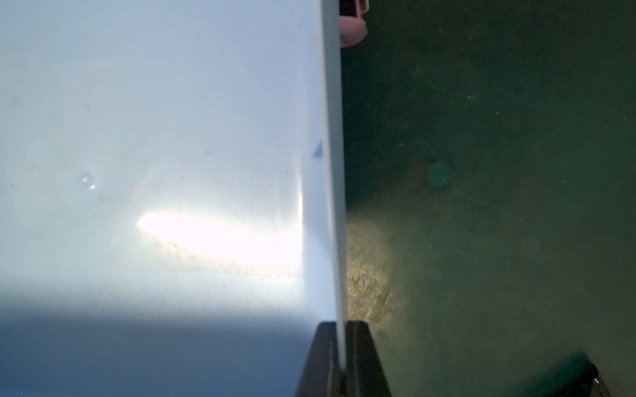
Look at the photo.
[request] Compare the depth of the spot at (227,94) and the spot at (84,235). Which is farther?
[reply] spot at (84,235)
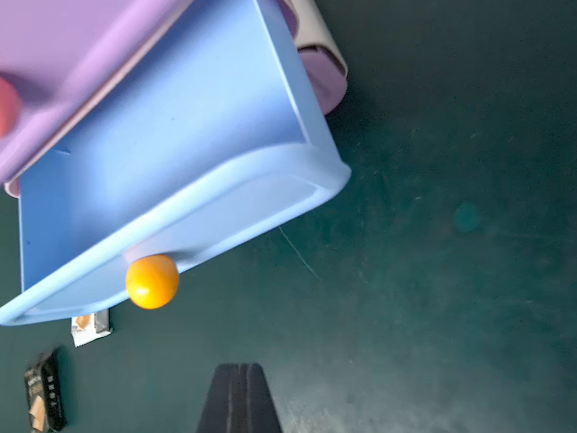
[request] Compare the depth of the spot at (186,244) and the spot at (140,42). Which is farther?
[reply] spot at (186,244)
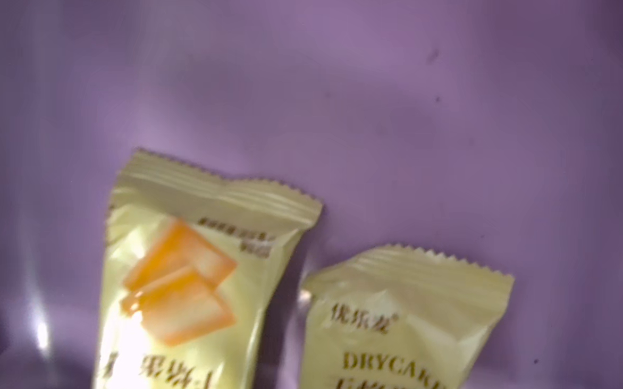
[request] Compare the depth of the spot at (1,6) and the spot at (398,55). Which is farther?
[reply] spot at (1,6)
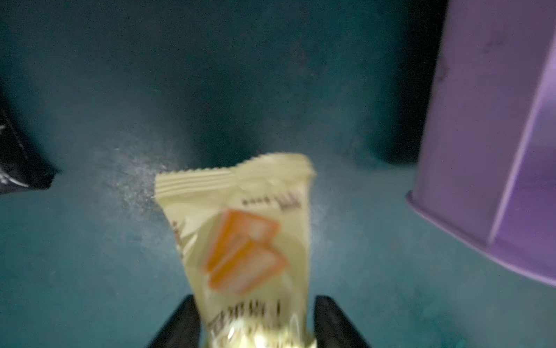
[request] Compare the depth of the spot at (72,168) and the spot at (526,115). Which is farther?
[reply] spot at (72,168)
